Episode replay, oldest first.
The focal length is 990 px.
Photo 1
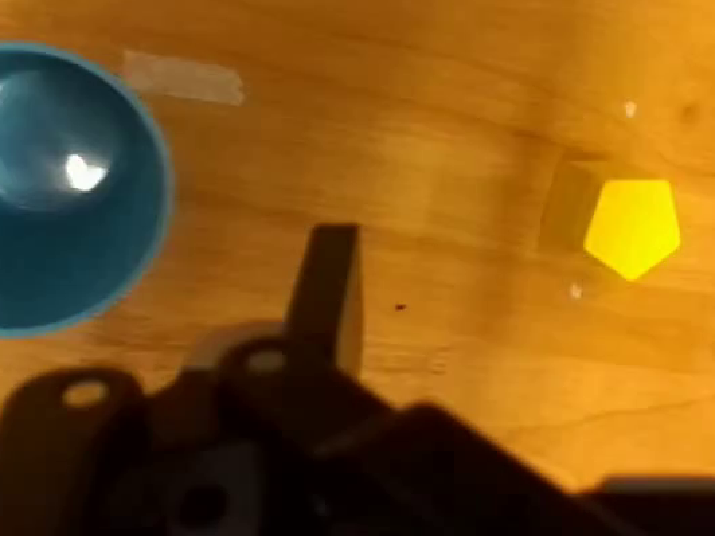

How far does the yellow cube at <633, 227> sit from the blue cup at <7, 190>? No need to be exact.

It comes to 24cm.

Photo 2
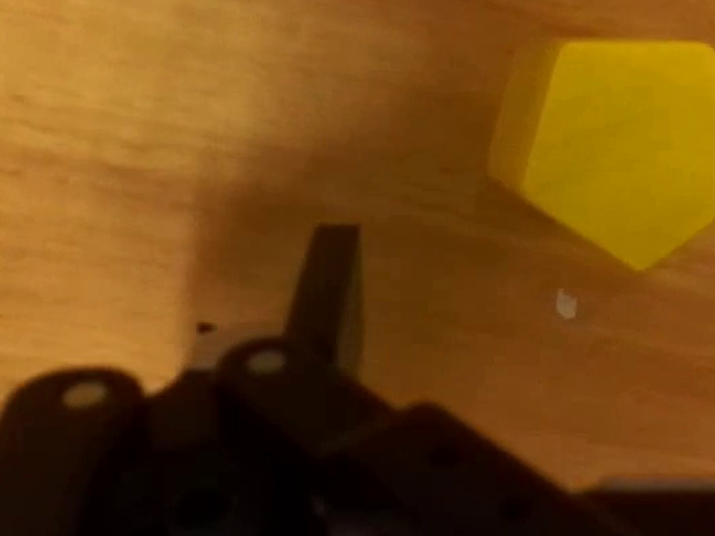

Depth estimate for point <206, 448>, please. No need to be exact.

It's about 11cm away.

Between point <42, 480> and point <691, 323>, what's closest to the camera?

Point <42, 480> is closer to the camera.

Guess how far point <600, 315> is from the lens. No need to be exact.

Its depth is about 21cm.

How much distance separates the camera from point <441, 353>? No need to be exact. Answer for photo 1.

Somewhere near 42cm.

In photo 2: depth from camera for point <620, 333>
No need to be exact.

Its depth is about 21cm.

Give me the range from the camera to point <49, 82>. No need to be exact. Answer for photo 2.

Looks like 19cm.

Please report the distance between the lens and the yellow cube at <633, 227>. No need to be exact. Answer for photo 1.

Around 39cm.

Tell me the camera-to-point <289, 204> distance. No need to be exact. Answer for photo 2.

About 20cm from the camera.

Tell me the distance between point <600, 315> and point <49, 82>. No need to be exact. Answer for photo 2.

Straight line: 12cm.

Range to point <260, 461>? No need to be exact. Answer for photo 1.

11cm from the camera.

